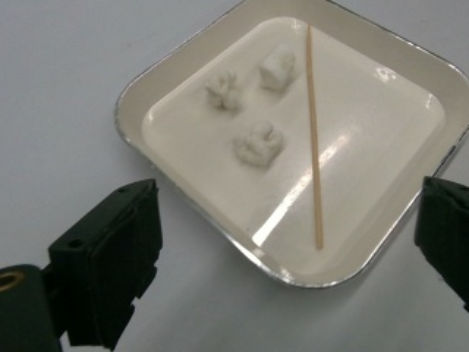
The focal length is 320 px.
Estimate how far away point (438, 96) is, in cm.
18.1
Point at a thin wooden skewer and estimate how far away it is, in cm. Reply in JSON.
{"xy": [309, 49], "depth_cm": 20.3}
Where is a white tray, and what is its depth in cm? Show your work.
Pixel: (396, 99)
Endpoints: (189, 40), (408, 206)
Apparent size = √((408 - 189)² + (206 - 40)²) = 275 px
Real size ≈ 14.9 cm
Depth = focal length × real size / apparent size = 320 × 14.9 / 275 = 17.3 cm
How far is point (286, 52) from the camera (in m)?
0.178
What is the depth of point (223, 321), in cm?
13.5
